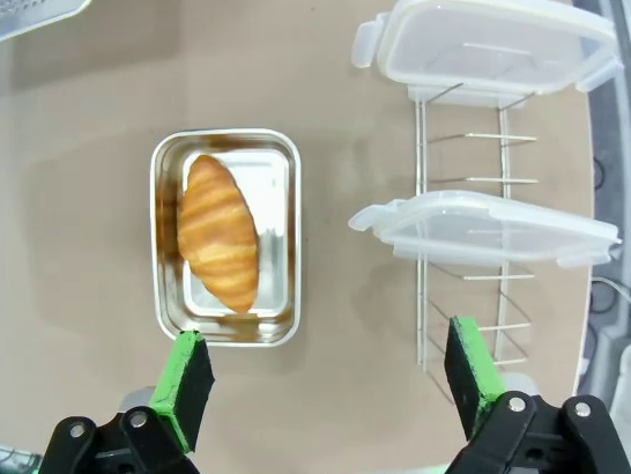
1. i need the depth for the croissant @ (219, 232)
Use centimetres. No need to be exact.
35cm
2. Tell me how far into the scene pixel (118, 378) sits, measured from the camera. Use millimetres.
416mm
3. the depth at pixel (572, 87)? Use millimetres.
385mm
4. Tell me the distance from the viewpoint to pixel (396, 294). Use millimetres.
411mm
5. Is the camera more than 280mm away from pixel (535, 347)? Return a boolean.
true
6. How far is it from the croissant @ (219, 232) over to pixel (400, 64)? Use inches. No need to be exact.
8in
